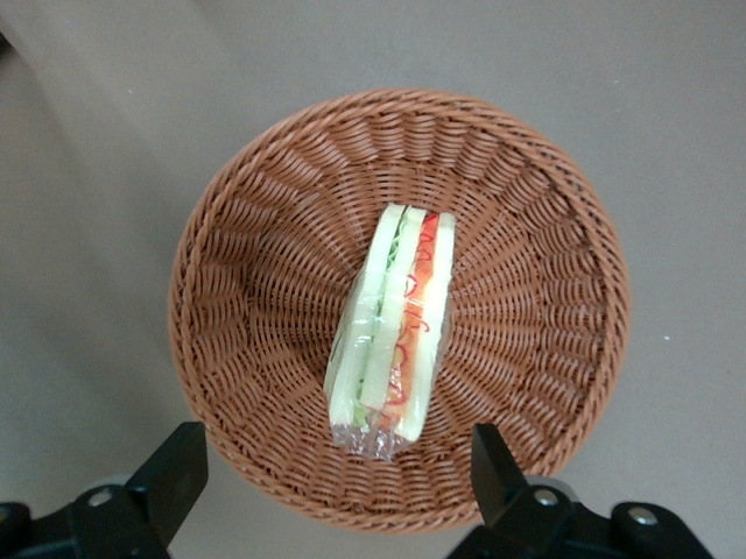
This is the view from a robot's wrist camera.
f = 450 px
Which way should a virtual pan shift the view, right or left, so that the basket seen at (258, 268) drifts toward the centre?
Left
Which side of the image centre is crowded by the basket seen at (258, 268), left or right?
Left
